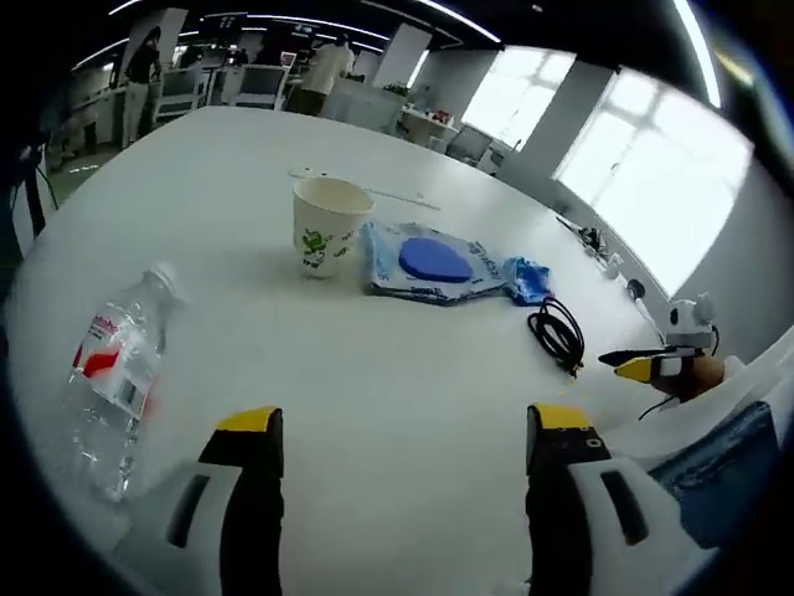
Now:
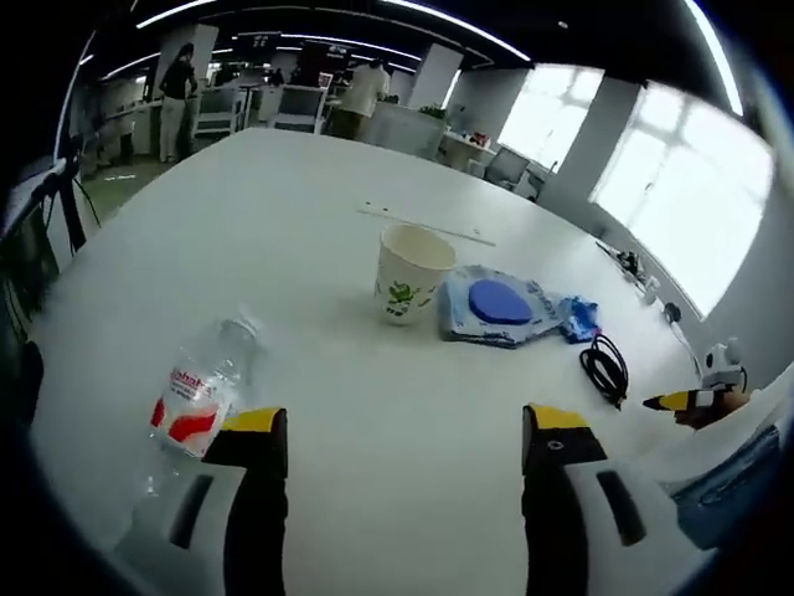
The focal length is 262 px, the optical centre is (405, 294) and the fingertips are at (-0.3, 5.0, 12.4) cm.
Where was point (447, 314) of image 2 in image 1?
[369, 267]
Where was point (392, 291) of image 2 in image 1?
[305, 240]
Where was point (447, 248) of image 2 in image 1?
[367, 198]
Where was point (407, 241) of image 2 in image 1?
[322, 191]
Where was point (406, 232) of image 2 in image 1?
[322, 183]
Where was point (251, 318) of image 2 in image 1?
[167, 270]
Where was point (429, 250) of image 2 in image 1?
[345, 197]
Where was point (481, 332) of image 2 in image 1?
[409, 286]
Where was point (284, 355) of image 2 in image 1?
[200, 308]
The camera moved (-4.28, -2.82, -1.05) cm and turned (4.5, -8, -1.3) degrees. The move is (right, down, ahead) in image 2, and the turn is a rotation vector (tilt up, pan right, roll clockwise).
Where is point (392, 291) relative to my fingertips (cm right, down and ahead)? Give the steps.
Same point in image 1: (305, 240)
Lens distortion: too large to triangulate
Depth ≈ 23.6 cm
Right of the camera = (x - centre x) × depth / focal length = (392 - 405) × 23.6 / 262 = -1.2 cm
Down from the camera = (y - centre y) × depth / focal length = (291 - 294) × 23.6 / 262 = -0.3 cm
Offset = (right, down, depth) - fingertips = (-1.2, -0.3, 23.6) - (-0.3, 5.0, 12.4) = (-0.9, -5.3, 11.2) cm
Between the fingers? no
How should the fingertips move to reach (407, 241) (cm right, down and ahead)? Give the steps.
Same point in image 1: (322, 191)
Lens distortion: too large to triangulate
Depth ≈ 25.4 cm
Right of the camera = (x - centre x) × depth / focal length = (407 - 405) × 25.4 / 262 = 0.2 cm
Down from the camera = (y - centre y) × depth / focal length = (241 - 294) × 25.4 / 262 = -5.1 cm
Offset = (right, down, depth) - fingertips = (0.2, -5.1, 25.4) - (-0.3, 5.0, 12.4) = (0.5, -10.1, 13.0) cm
Between the fingers? no
